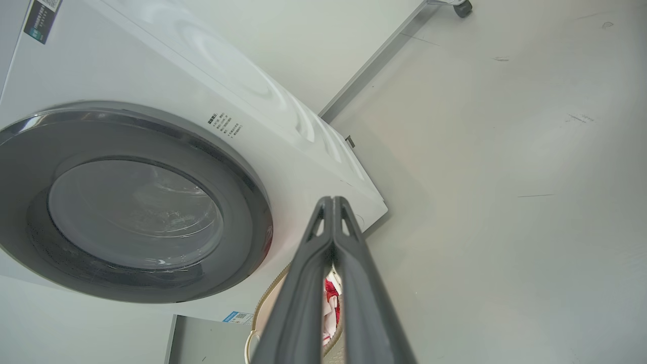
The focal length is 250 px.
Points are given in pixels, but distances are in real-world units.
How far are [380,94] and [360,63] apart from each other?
0.14m

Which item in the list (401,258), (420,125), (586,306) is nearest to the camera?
(586,306)

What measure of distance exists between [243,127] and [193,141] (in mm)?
81

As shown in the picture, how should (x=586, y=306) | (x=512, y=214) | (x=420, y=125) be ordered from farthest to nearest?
(x=420, y=125) → (x=512, y=214) → (x=586, y=306)

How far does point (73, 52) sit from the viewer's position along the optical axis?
0.914ft

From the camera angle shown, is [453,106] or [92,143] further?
[453,106]

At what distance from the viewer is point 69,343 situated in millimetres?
881

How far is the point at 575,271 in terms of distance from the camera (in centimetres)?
32.4

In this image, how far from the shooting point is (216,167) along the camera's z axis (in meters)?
0.38

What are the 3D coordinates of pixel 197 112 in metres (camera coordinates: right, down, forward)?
(-0.187, -0.132, 0.367)

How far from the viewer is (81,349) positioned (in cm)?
89.5

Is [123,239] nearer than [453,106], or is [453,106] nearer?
[123,239]

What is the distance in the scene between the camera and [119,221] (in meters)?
0.48

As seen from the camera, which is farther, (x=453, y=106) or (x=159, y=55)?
(x=453, y=106)

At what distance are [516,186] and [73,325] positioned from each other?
59.18 inches

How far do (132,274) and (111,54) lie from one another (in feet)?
1.45

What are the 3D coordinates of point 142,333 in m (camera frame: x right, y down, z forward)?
(-0.798, 0.590, 1.064)

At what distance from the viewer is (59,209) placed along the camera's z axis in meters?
0.40

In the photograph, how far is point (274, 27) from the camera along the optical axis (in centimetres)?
79.1

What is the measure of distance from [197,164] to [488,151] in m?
0.55

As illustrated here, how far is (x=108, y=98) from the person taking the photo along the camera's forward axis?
32.0cm

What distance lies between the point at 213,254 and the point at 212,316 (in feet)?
0.96

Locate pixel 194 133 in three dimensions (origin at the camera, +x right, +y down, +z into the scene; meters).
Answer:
(-0.182, -0.095, 0.350)
